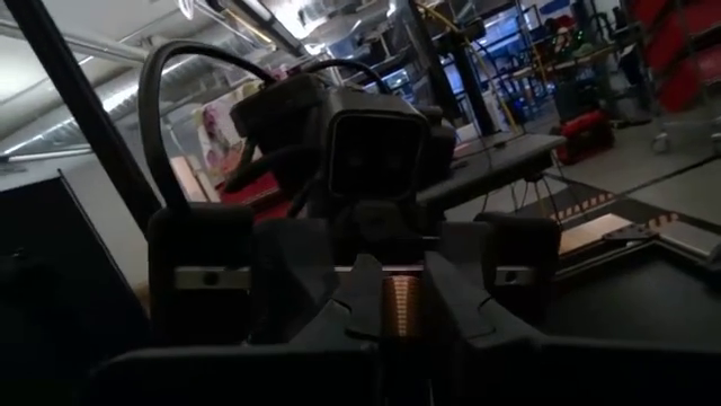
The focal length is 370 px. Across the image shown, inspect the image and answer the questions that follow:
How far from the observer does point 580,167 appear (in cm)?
331.8

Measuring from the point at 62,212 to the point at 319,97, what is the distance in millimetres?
2995

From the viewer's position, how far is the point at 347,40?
465.8cm

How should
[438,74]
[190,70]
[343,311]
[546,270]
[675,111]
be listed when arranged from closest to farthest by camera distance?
[343,311], [546,270], [438,74], [675,111], [190,70]

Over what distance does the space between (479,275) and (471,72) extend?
1.29 m

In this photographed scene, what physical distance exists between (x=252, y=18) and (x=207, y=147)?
175.9 cm

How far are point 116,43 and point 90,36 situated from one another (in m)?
0.31

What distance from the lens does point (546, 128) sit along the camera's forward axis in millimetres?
4017

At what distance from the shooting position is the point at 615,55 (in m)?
3.59

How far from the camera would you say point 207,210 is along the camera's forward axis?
158 mm

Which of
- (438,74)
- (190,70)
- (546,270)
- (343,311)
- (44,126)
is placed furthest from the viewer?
(190,70)

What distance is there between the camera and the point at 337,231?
17.7cm

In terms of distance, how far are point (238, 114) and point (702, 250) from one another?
2.078ft

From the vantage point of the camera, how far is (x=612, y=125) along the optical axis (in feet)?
12.33

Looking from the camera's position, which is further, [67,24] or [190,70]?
[190,70]

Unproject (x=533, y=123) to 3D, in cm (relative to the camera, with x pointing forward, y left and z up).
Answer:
(436.5, -203.2, 96.9)

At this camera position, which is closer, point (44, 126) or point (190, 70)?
point (44, 126)

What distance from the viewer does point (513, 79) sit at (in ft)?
14.39

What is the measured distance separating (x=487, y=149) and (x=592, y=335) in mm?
714

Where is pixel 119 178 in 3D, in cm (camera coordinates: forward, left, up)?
(56.1, 37.8, 4.0)

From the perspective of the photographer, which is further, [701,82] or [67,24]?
[67,24]

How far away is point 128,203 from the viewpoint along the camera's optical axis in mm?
571

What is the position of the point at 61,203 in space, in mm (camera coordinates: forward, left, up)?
(2455, 2054, 5)
